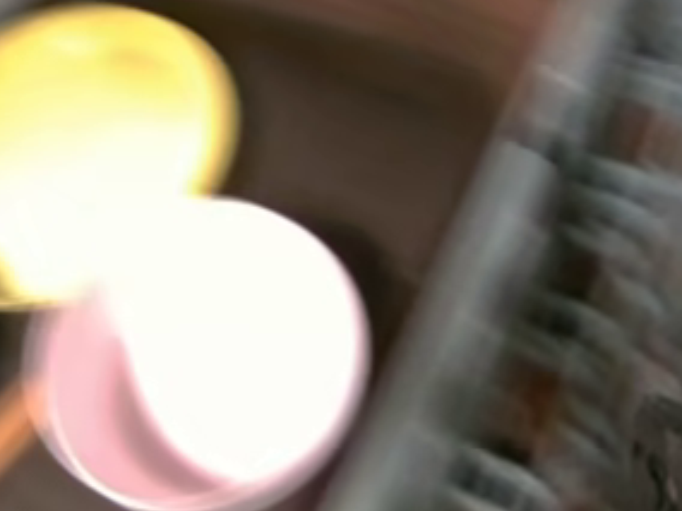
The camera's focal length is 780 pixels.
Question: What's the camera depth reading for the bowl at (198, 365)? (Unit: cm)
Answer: 32.3 centimetres

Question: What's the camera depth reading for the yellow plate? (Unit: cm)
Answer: 42.7 centimetres

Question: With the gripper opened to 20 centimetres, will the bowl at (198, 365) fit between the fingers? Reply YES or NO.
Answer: YES

